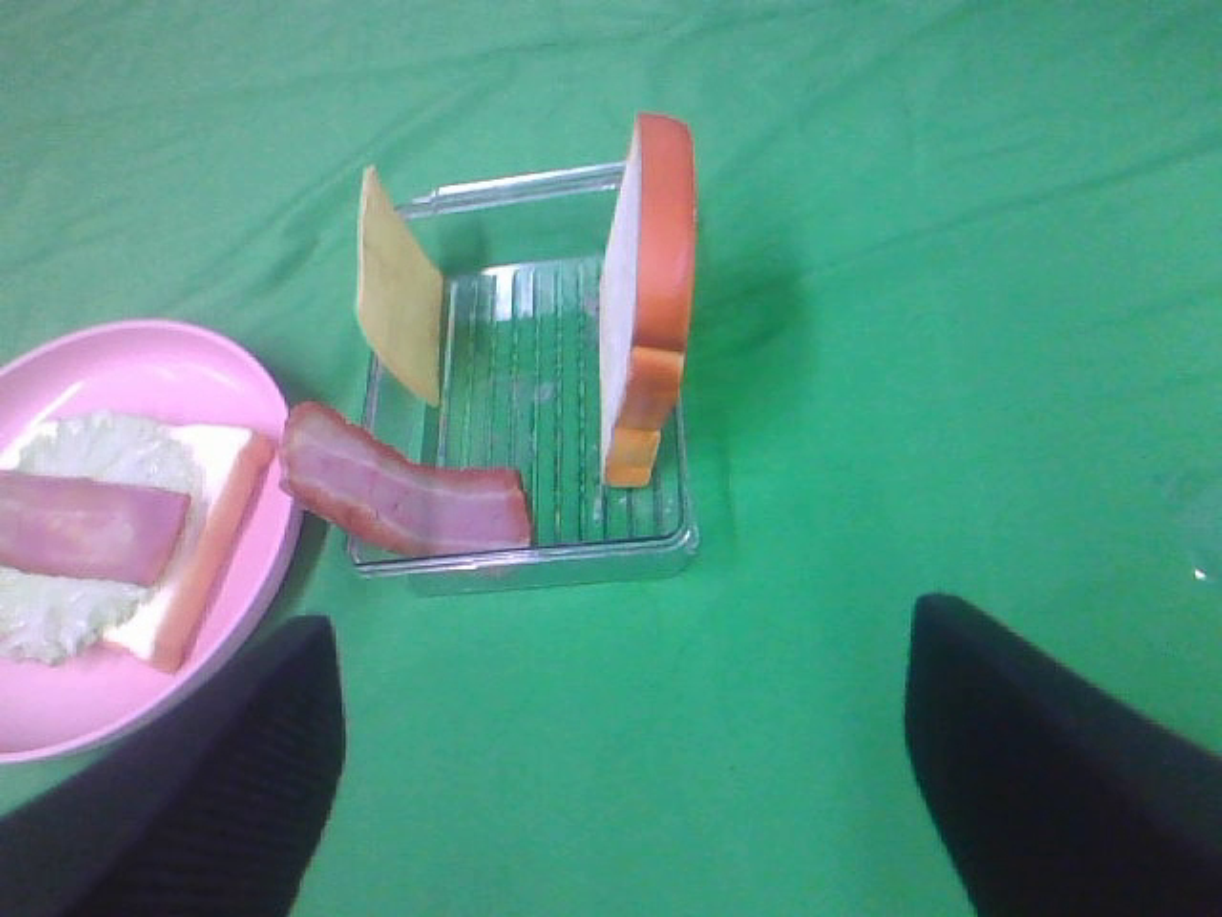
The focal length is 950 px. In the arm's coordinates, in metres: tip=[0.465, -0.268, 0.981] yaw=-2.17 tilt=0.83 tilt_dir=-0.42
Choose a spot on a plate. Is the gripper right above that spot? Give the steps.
Plate: pixel (167, 371)
Going straight down, the gripper lands at: (731, 807)
Error right in the picture ≈ -0.266 m
Error up in the picture ≈ 0.206 m
Picture right, in the arm's axes = (cos(yaw), sin(yaw)) = (cos(-2.17), sin(-2.17)) = (-0.564, -0.826)
Picture up, in the arm's axes = (-sin(yaw), cos(yaw)) = (0.826, -0.564)
Move = error right × picture right + error up × picture up = -0.266 × (-0.564, -0.826) + 0.206 × (0.826, -0.564) = (0.320, 0.104) m
Target = tip + move = (0.465, -0.268) + (0.320, 0.104) = (0.785, -0.164) m
Length of the move = √(0.320² + 0.104²) = 0.336 m
Lined up (within 0.02 m)? 0.336 ≥ 0.02, so no
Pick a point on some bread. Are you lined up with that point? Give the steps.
Bread: pixel (646, 281)
Going straight down, the gripper lands at: (731, 807)
Error right in the picture ≈ -0.012 m
Error up in the picture ≈ 0.154 m
Picture right, in the arm's axes = (cos(yaw), sin(yaw)) = (cos(-2.17), sin(-2.17)) = (-0.564, -0.826)
Picture up, in the arm's axes = (-sin(yaw), cos(yaw)) = (0.826, -0.564)
Move = error right × picture right + error up × picture up = -0.012 × (-0.564, -0.826) + 0.154 × (0.826, -0.564) = (0.134, -0.077) m
Target = tip + move = (0.465, -0.268) + (0.134, -0.077) = (0.599, -0.345) m
Length of the move = √(0.134² + (-0.077)²) = 0.155 m
Lined up (within 0.02 m)? 0.155 ≥ 0.02, so no
